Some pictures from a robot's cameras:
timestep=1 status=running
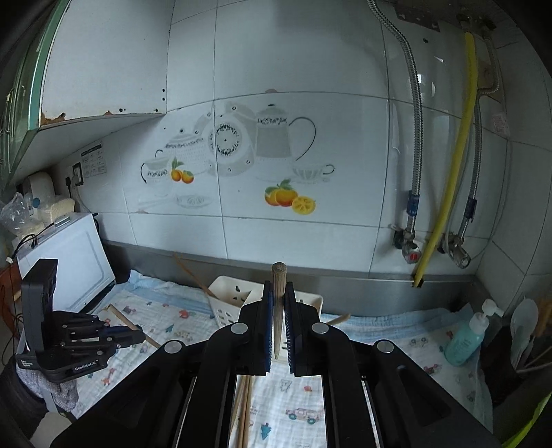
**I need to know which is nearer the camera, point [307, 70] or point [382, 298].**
Point [307, 70].

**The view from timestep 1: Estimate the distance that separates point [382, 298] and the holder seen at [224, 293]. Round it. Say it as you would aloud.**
Thirty-five centimetres.

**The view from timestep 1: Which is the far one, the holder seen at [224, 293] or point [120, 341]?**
The holder seen at [224, 293].

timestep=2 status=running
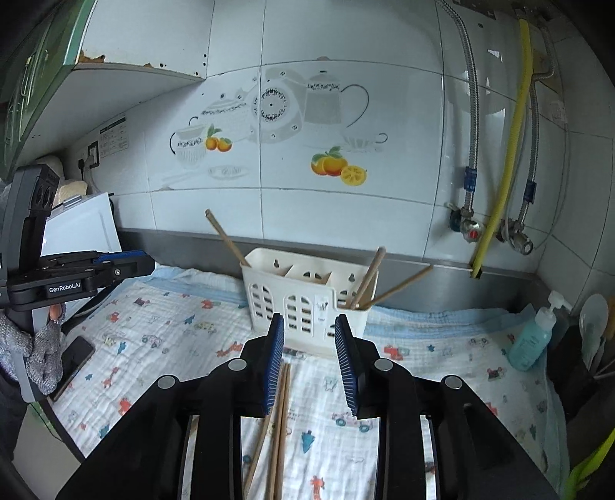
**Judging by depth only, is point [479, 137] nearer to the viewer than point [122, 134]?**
Yes.

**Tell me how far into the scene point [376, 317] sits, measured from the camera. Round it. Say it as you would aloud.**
Forty-five centimetres.

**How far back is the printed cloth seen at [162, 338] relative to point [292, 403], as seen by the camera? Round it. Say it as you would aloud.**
Eight centimetres.

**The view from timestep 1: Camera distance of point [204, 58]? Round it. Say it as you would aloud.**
Thirty-one centimetres.

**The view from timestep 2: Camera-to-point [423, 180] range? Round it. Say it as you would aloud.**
Thirty-seven centimetres.

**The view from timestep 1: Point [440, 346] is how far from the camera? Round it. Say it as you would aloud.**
Thirty-two centimetres.

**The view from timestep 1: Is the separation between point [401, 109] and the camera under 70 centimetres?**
Yes.

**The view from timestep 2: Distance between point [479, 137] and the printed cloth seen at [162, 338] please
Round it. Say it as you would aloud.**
Sixty-nine centimetres.

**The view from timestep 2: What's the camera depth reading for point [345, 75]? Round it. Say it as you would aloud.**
Thirty-one centimetres.

